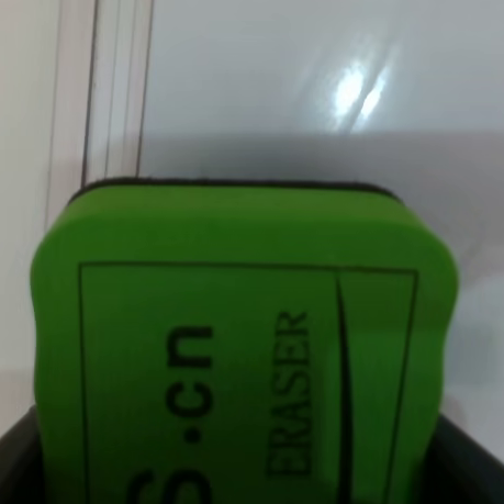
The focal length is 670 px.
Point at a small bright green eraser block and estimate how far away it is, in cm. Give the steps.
Pixel: (242, 359)
Opposite edges: (36, 350), (443, 350)
Span in pixels = 443 - 36 = 407 px
True span ≈ 5.5 cm
Depth = focal length × true span / span in pixels = 670 × 5.5 / 407 = 9.1 cm
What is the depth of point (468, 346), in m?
0.15
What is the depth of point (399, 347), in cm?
9.0
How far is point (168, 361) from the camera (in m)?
0.09
